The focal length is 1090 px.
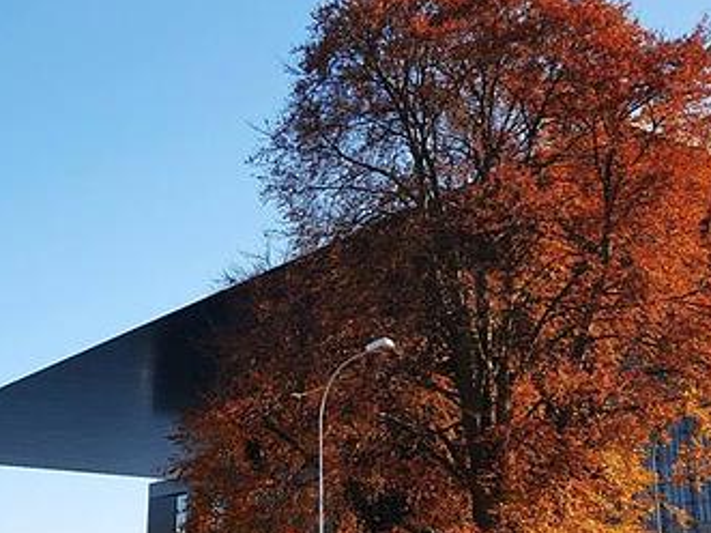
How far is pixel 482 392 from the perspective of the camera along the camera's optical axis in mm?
28295

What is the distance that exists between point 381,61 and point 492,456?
11.0 meters

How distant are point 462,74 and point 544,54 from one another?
2145 millimetres

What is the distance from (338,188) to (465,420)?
7.38m

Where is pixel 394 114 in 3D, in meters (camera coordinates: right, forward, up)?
(1.06, 30.31, 4.18)

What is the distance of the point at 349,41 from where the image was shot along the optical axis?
30.4 meters

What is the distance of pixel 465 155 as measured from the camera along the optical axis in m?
30.2

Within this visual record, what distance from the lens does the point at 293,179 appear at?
3083 cm

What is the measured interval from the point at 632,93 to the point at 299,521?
14069 mm

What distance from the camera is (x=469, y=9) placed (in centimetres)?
2923

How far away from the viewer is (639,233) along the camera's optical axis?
88.5ft

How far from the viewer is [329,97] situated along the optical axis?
100 ft

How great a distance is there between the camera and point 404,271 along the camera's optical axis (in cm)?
2810

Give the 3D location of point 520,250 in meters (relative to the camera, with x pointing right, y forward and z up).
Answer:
(4.12, 27.58, 0.40)

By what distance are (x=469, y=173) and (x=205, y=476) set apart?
11.2 metres

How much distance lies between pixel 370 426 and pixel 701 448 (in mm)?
8193

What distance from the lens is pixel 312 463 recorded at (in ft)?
98.8

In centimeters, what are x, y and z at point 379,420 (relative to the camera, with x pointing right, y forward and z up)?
(61, 2850, -401)
